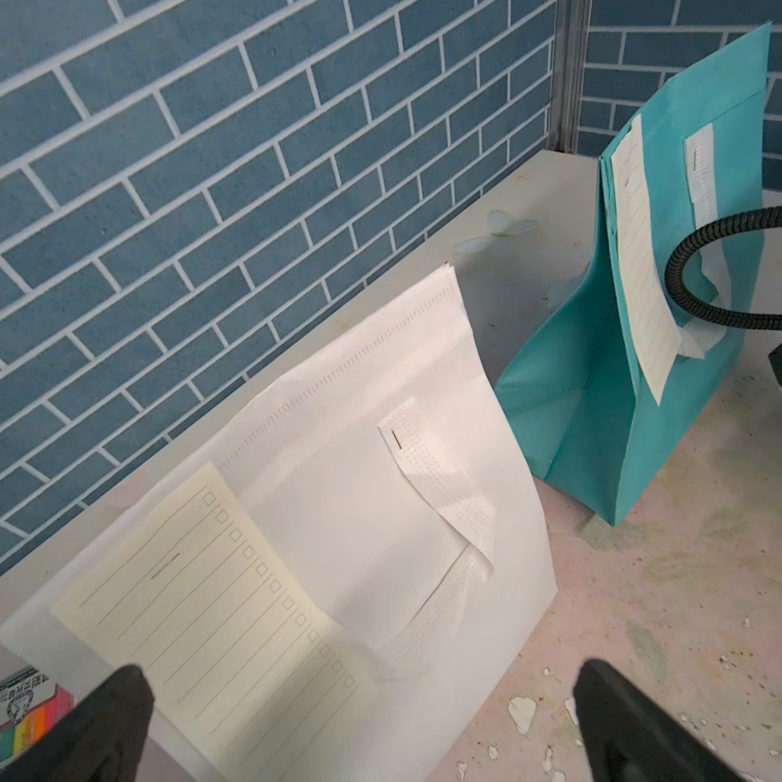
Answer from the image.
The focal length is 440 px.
How far must the jaws travel forward to reach the level of the narrow cream-white lined paper receipt at <194, 604>? Roughly is fine.
Answer: 6 cm.
I need to line up with the narrow cream-white lined paper receipt at <194, 604>. How far sideways? Roughly is fine.
Answer: Left 6 cm.
By how much, and which way, is the teal paper gift bag at <580, 386> off to the side of the gripper? Roughly is fine.
Answer: Right 16 cm.
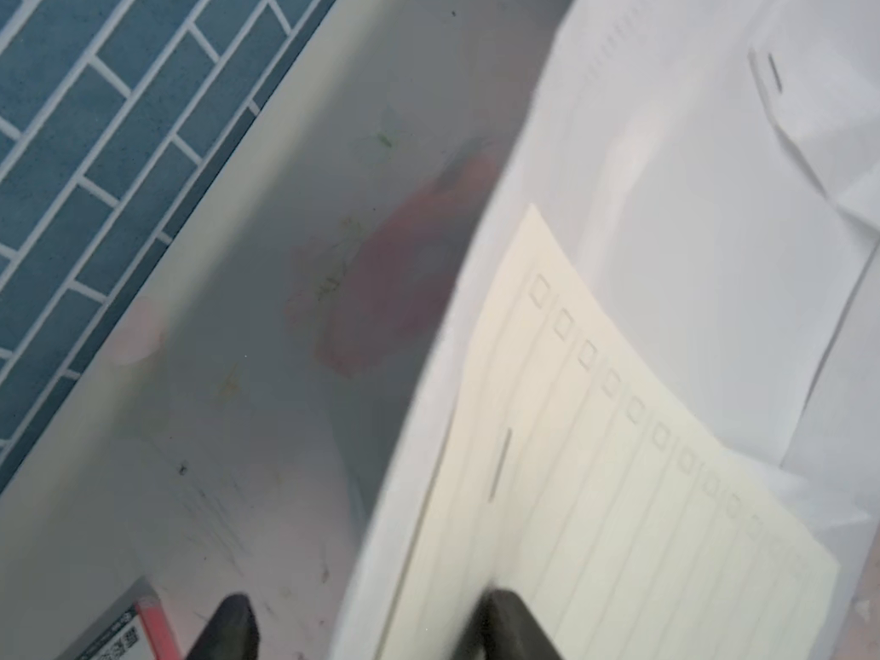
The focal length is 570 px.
How far must the jaws travel forward to reach the level of the lined receipt at <594, 506>? Roughly is fine.
Answer: 2 cm.
I need to line up with the lined receipt at <594, 506>. How far sideways? Roughly is fine.
Answer: Right 4 cm.
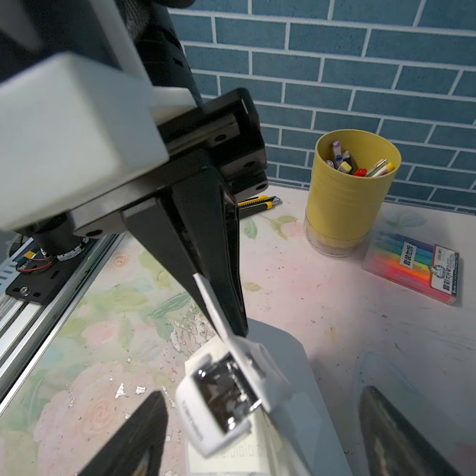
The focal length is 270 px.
How far must the jaws travel forward to reach the level of the colourful marker pack at <419, 265>? Roughly is fine.
Answer: 33 cm.
I need to line up with the colourful marker pack at <419, 265>. How far sideways? Roughly is fine.
Answer: Right 27 cm.
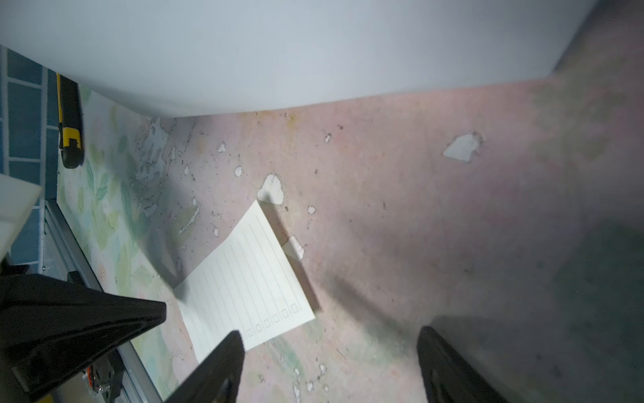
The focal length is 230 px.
How far must the jaws travel forward to reach the level of the yellow-and-black utility knife at <70, 116>? Roughly is fine.
Answer: 27 cm.
I need to line up with the yellow-and-black utility knife at <70, 116>. How far sideways? Roughly is fine.
Answer: Left 36 cm.
